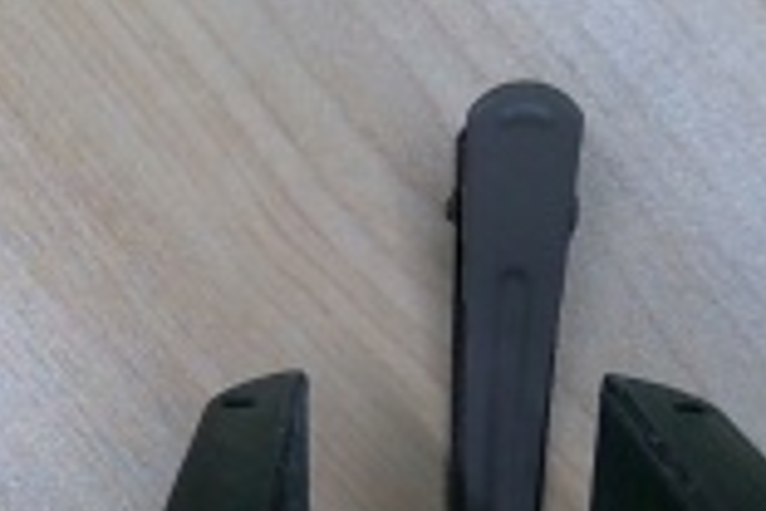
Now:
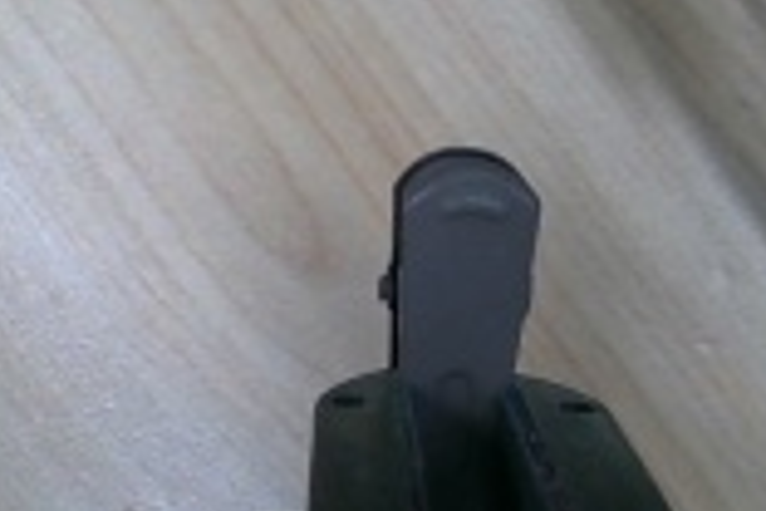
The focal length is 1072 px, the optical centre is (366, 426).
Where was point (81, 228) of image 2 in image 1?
[209, 170]
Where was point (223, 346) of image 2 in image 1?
[365, 289]
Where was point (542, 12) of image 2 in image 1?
out of view
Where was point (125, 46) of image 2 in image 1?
out of view
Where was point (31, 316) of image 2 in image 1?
[153, 265]
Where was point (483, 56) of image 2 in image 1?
out of view
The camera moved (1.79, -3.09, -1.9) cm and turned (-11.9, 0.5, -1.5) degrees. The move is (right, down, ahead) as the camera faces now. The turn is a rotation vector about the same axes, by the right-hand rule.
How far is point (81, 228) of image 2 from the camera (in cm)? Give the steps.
Same point in image 1: (209, 170)
Lens distortion: small
Without the rotation = (209, 170) rotated by (11.9, -0.5, 1.5) degrees = (197, -87)
Disparity in y = -87 − 228 = -315 px
Pixels from centre = -87 − 426 = -513 px
Depth = (focal length × move down − pixels from centre × move ahead) / disparity = (1072 × (-3.09) − (-513) × (-1.9)) / (-315) = (-3312.48 − 974.7) / (-315) = -4287.18 / (-315) = 13.6 cm
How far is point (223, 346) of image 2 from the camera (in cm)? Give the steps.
Same point in image 1: (365, 289)
Lens distortion: small
Without the rotation = (365, 289) rotated by (11.9, -0.5, 1.5) degrees = (362, 53)
Disparity in y = 53 − 346 = -293 px
Pixels from centre = 53 − 426 = -373 px
Depth = (focal length × move down − pixels from centre × move ahead) / disparity = (1072 × (-3.09) − (-373) × (-1.9)) / (-293) = (-3312.48 − 708.7) / (-293) = -4021.18 / (-293) = 13.7 cm
